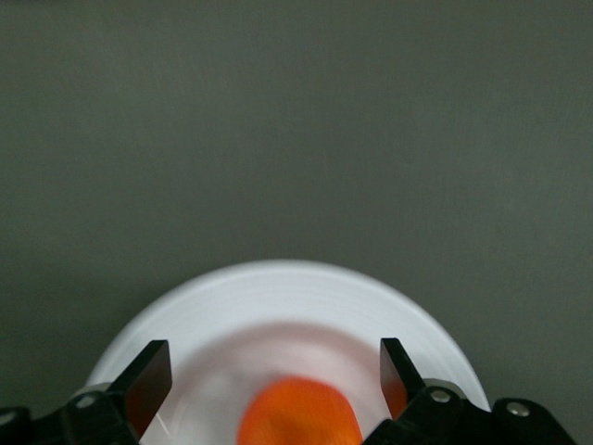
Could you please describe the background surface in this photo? A plain, dark grey-green surface
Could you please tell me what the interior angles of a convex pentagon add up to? The interior angles of a convex pentagon add up to 540 degrees.
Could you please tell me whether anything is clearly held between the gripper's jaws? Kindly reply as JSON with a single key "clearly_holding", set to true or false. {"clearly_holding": false}
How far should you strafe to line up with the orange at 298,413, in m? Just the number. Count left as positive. -0.010
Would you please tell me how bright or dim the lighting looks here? Rather dim and soft
